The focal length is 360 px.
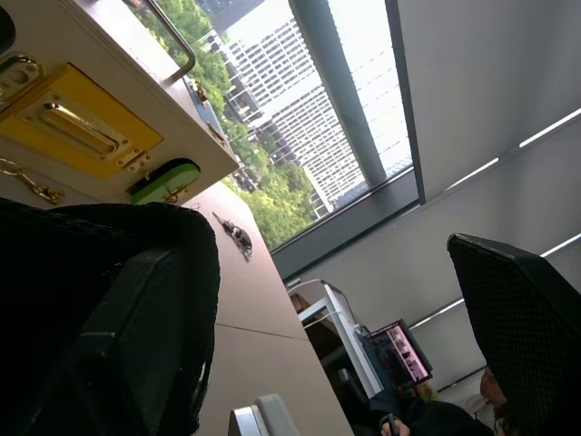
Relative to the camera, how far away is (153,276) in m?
0.07

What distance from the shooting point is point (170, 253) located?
0.09m

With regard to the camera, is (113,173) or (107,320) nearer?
(107,320)

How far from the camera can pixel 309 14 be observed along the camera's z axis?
1009 mm

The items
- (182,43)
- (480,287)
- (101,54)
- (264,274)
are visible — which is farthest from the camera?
(264,274)

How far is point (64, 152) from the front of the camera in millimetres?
270

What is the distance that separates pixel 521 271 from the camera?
7.1cm

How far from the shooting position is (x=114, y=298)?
0.216 feet

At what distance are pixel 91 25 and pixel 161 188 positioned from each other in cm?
17.0

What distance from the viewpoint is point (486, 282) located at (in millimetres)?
83

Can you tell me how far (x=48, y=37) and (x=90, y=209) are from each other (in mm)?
170

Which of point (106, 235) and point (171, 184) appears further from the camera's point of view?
point (171, 184)

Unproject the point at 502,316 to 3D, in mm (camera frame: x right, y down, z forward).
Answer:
(46, 19, 77)

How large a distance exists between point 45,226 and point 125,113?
0.22 meters

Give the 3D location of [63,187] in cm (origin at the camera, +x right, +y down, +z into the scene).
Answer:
(-18.6, -3.6, 29.6)

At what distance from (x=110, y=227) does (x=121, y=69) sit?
19.2cm

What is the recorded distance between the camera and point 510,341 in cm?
7.5

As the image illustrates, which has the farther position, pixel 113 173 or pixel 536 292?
pixel 113 173

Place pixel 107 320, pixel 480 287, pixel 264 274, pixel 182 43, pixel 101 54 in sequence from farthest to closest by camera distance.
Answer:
1. pixel 264 274
2. pixel 182 43
3. pixel 101 54
4. pixel 480 287
5. pixel 107 320

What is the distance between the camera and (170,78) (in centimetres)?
32.0

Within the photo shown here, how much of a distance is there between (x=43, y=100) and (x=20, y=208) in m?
0.19

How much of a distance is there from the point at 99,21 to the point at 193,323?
211 millimetres

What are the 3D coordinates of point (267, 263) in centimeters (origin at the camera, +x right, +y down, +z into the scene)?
(-4.4, 7.5, 78.5)
